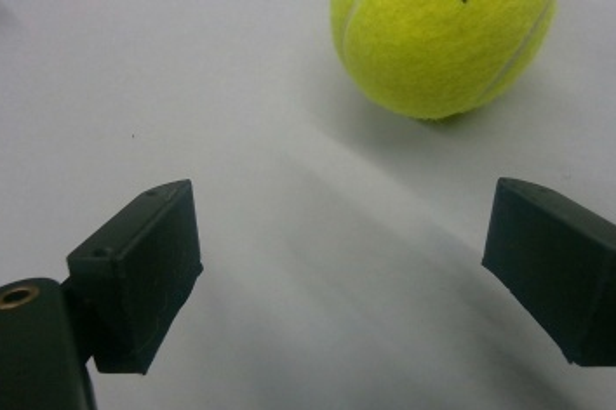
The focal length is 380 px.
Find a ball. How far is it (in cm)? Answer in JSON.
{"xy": [441, 52], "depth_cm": 9.5}
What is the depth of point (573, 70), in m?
0.133
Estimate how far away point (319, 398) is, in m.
0.115
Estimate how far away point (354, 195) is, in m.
0.137
